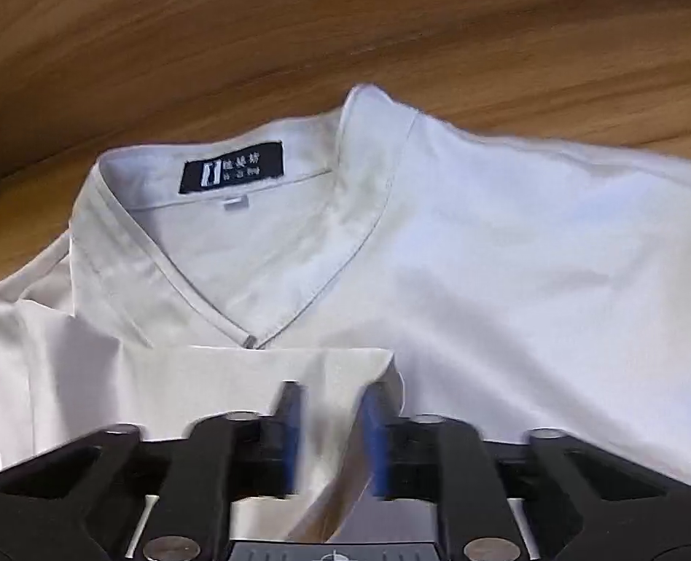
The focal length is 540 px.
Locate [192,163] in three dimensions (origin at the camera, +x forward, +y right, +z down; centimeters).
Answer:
(25.9, -7.6, -5.8)

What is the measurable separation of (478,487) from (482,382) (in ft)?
0.346

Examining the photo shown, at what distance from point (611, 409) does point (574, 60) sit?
162mm

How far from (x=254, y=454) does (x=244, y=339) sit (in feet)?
0.382

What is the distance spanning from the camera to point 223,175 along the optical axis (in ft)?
0.820

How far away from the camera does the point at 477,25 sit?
0.827 ft

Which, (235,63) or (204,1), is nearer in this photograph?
(204,1)

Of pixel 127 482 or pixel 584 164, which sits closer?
pixel 127 482

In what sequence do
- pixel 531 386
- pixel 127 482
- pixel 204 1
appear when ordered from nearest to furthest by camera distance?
pixel 127 482
pixel 531 386
pixel 204 1

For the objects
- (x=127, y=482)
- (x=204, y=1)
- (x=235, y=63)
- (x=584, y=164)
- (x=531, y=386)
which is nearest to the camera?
(x=127, y=482)

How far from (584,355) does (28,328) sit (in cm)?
22.1

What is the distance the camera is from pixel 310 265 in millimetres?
214

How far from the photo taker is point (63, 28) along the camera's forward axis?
0.762 ft

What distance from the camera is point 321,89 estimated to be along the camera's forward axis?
26.1 cm

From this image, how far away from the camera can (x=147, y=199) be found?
0.824 ft

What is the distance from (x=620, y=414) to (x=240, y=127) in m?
0.217

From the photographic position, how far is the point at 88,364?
0.688 feet

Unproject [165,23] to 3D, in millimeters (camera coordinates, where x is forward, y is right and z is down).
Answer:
(240, -90, -128)

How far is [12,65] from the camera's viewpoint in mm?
245

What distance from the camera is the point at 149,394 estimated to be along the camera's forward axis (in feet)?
0.650

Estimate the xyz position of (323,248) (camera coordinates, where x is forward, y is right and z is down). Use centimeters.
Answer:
(21.4, -0.9, -1.2)

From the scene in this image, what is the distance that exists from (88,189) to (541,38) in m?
0.234

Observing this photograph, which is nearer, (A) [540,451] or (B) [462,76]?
(A) [540,451]
